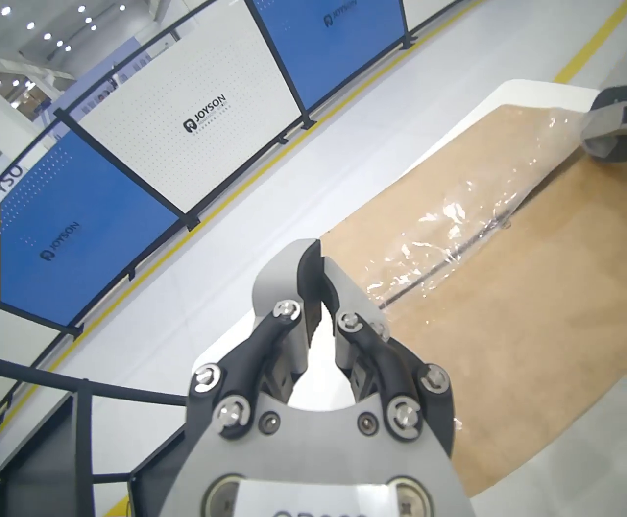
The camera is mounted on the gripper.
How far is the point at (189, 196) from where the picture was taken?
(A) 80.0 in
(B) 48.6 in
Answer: A
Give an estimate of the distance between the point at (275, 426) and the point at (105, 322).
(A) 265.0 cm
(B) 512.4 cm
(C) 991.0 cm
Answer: A
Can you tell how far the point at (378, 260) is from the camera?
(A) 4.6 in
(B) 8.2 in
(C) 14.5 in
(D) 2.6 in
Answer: B
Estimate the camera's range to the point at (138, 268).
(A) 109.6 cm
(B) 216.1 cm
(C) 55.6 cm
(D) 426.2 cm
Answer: B
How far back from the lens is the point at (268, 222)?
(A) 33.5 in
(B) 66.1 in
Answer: B
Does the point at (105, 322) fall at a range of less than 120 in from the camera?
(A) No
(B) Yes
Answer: B
